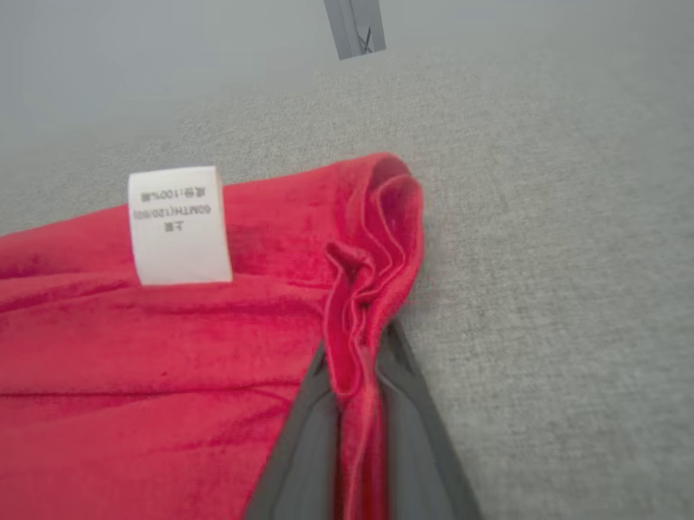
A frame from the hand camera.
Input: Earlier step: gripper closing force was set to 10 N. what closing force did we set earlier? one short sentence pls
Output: The closing force was set to 10 N.
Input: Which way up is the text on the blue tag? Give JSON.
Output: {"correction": "the tag is white, not blue", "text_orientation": "upside down"}
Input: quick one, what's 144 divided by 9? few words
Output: It's 16.
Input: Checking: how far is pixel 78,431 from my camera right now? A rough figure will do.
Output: Estimated at 9 cm.
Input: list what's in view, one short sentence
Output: A folded red cloth with a white printed tag, dark gripper fingers, a grey surface and a grey strip-like object at the top edge.
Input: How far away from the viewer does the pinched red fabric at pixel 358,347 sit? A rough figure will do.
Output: 8 cm or so.
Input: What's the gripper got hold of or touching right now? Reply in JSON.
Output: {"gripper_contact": "red fabric"}
